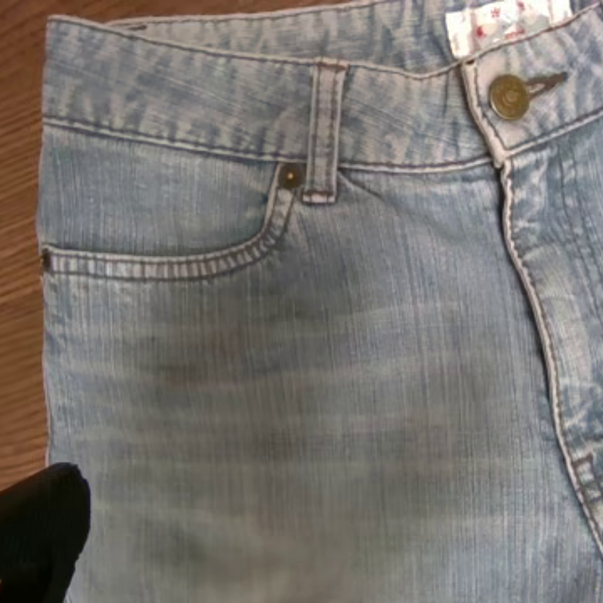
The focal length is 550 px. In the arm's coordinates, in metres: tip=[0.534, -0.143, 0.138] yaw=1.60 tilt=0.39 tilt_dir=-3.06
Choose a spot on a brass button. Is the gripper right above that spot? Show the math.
Brass button: pixel (508, 92)
Where the gripper would land: (358, 361)
Error right in the image: about 0.060 m
Error up in the image: about 0.111 m
Image right, in the arm's axes = (cos(yaw), sin(yaw)) = (cos(1.60), sin(1.60)) = (-0.029, 1.000)
Image up, in the arm's axes = (-sin(yaw), cos(yaw)) = (-1.000, -0.029)
Move = error right * image right + error up * image up = 0.060 * (-0.029, 1.000) + 0.111 * (-1.000, -0.029) = (-0.113, 0.057) m
Target = tip + move = (0.534, -0.143) + (-0.113, 0.057) = (0.421, -0.086) m
Length of the move = sqrt((-0.113)^2 + 0.057^2) = 0.127 m
Lined up (within 0.02 m)? 0.127 >= 0.02, so no
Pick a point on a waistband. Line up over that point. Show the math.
Waistband: pixel (191, 82)
Where the gripper would land: (358, 361)
Error right in the image: about -0.070 m
Error up in the image: about 0.117 m
Image right, in the arm's axes = (cos(yaw), sin(yaw)) = (cos(1.60), sin(1.60)) = (-0.029, 1.000)
Image up, in the arm's axes = (-sin(yaw), cos(yaw)) = (-1.000, -0.029)
Move = error right * image right + error up * image up = -0.070 * (-0.029, 1.000) + 0.117 * (-1.000, -0.029) = (-0.115, -0.073) m
Target = tip + move = (0.534, -0.143) + (-0.115, -0.073) = (0.419, -0.216) m
Length of the move = sqrt((-0.115)^2 + (-0.073)^2) = 0.136 m
Lined up to begin with (within 0.02 m)? 0.136 >= 0.02, so no
